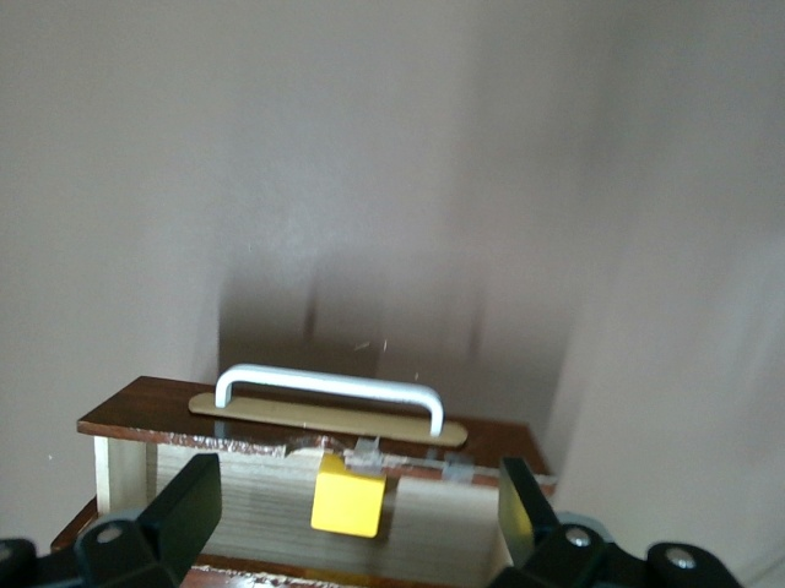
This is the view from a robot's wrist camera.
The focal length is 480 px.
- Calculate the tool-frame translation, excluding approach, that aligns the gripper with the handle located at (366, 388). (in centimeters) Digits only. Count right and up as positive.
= -0.9, -2.9
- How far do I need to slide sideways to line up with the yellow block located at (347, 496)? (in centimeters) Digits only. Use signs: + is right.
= -2.3
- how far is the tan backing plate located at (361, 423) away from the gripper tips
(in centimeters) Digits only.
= 19.4
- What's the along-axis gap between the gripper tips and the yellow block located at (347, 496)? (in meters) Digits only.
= 0.173
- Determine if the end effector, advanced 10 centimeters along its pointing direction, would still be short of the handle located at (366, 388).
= yep
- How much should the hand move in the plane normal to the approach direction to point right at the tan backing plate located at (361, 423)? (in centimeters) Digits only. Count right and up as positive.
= -1.3, -5.7
